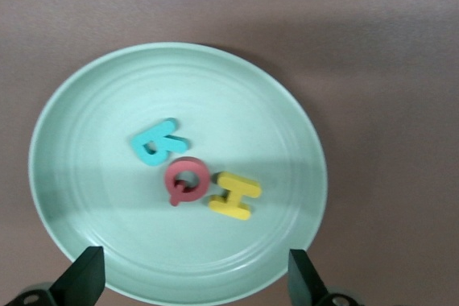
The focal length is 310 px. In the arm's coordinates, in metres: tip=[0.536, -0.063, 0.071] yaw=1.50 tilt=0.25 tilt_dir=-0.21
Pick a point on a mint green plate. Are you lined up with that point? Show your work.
Mint green plate: at (188, 255)
Going straight down, the gripper lands at: (205, 199)
Offset right in the picture ≈ -0.017 m
Offset up in the picture ≈ -0.053 m
Picture right, in the arm's axes = (cos(yaw), sin(yaw)) = (cos(1.50), sin(1.50)) = (0.071, 0.997)
Picture up, in the arm's axes = (-sin(yaw), cos(yaw)) = (-0.997, 0.071)
Move = offset right × picture right + offset up × picture up = -0.017 × (0.071, 0.997) + (-0.053) × (-0.997, 0.071) = (0.052, -0.021) m
Goal = tip + move = (0.536, -0.063) + (0.052, -0.021) = (0.588, -0.084) m
Distance to move = √(0.052² + (-0.021)²) = 0.056 m
Lined up (within 0.02 m)? 0.056 ≥ 0.02, so no
